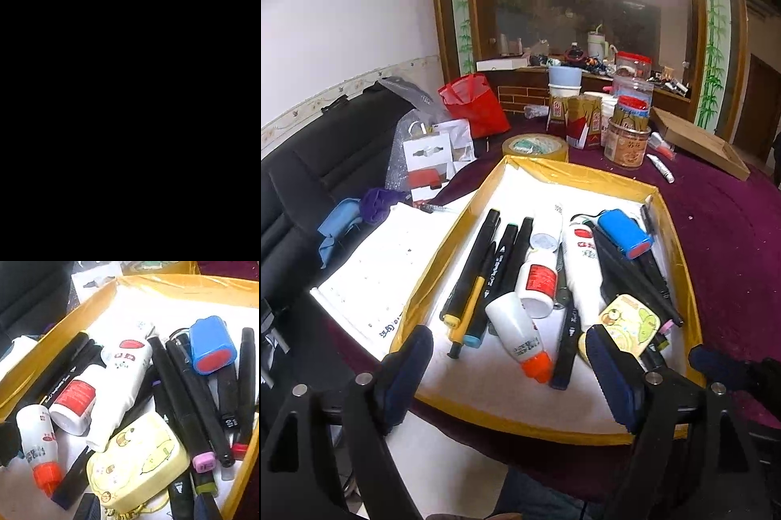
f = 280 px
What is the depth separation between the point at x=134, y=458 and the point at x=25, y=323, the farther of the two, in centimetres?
93.8

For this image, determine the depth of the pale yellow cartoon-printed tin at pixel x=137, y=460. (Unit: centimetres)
15.9

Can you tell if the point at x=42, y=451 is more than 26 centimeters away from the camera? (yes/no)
No

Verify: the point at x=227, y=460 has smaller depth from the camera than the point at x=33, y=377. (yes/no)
Yes

